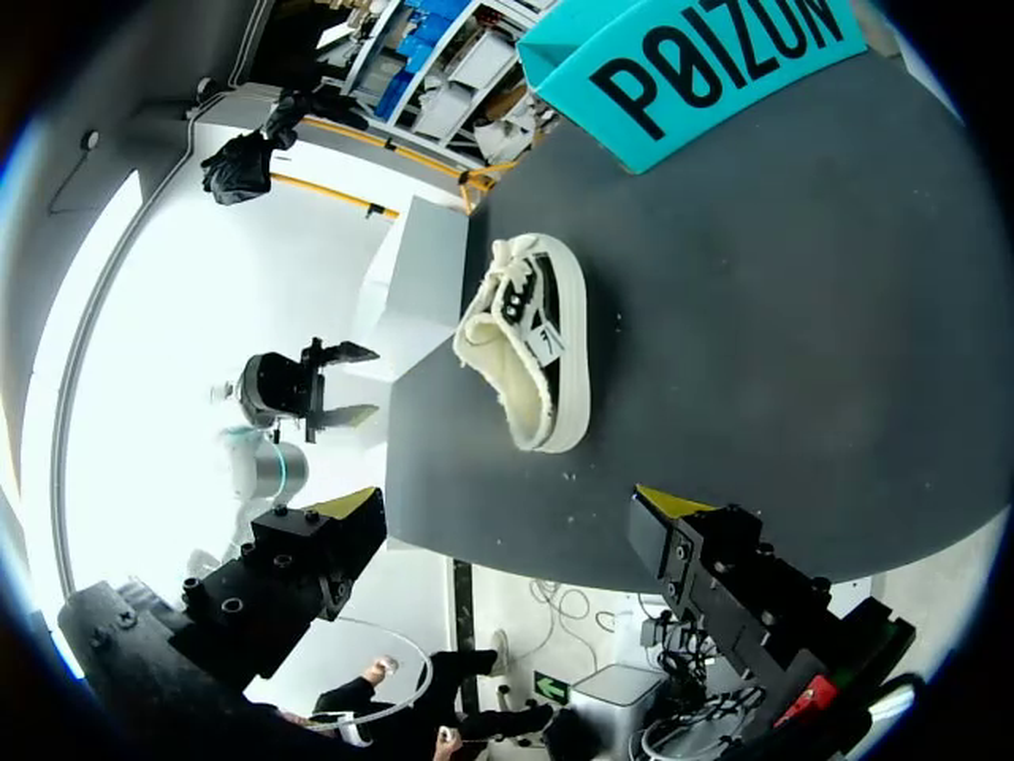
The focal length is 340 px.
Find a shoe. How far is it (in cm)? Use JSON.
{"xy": [531, 340], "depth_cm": 30.6}
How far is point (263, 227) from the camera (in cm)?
143.3
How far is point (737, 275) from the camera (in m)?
0.209
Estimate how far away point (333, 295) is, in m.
1.641
